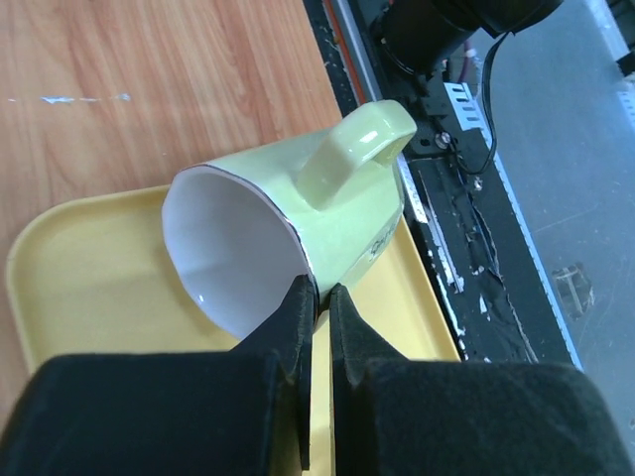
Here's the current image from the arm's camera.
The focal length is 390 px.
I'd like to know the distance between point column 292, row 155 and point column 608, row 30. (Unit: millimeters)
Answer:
roughly 721 mm
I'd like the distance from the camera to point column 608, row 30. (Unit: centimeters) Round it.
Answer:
It's 61 cm away.
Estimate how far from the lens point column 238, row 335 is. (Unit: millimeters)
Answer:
About 176 mm.
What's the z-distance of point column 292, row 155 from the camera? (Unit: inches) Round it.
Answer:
About 6 in from the camera.
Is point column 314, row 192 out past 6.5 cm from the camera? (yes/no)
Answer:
Yes
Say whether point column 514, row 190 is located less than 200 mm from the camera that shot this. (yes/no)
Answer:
No
